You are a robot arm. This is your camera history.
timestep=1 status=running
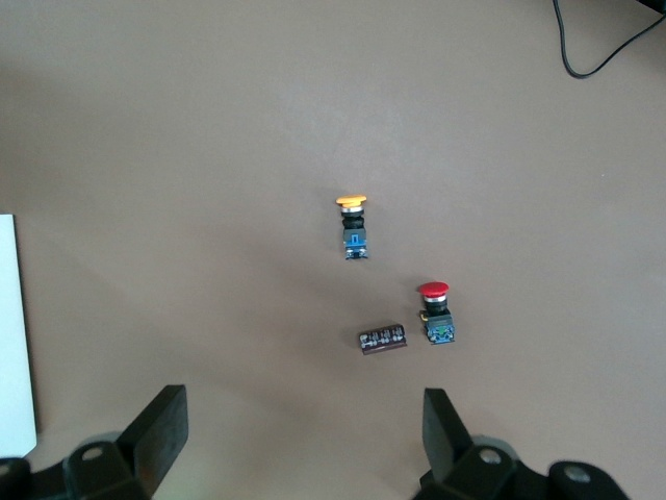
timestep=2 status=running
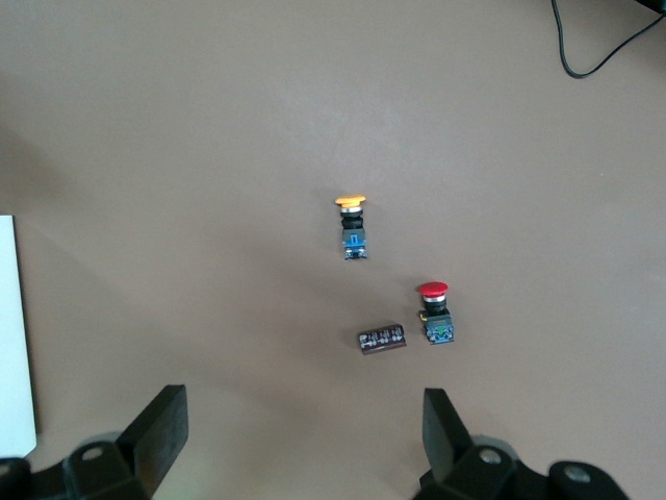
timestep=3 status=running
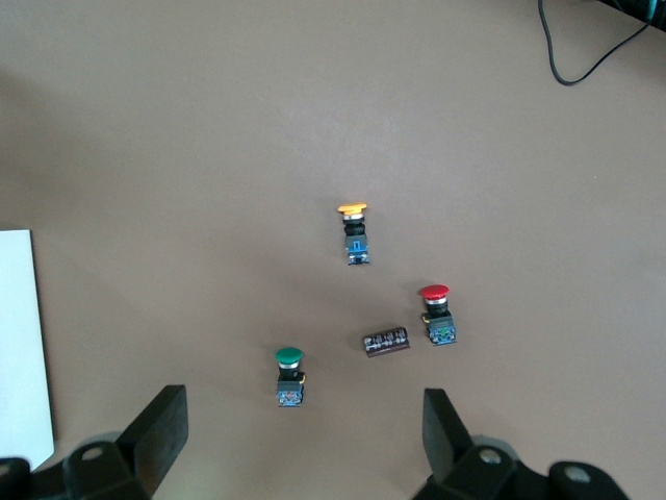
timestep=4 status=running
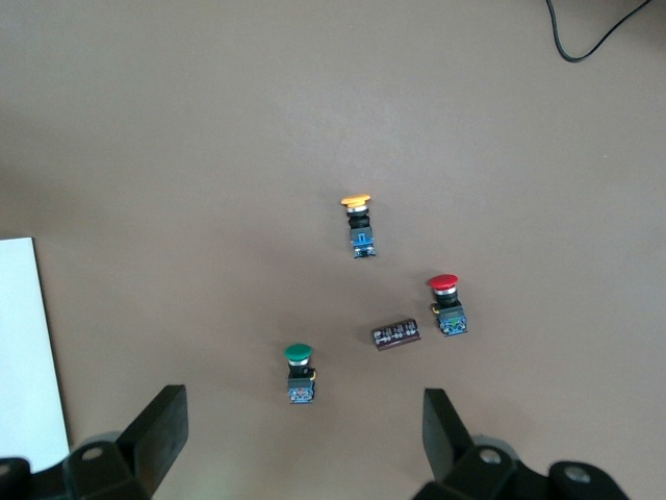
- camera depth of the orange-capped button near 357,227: 53 cm
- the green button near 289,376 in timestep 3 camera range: 57 cm
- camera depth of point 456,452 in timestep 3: 11 cm
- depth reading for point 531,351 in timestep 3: 57 cm
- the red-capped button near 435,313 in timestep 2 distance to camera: 54 cm
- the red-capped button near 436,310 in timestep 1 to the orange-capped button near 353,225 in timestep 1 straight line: 16 cm
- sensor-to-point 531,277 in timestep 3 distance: 56 cm
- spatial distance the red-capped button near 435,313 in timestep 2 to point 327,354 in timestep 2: 16 cm
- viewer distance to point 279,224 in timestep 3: 57 cm
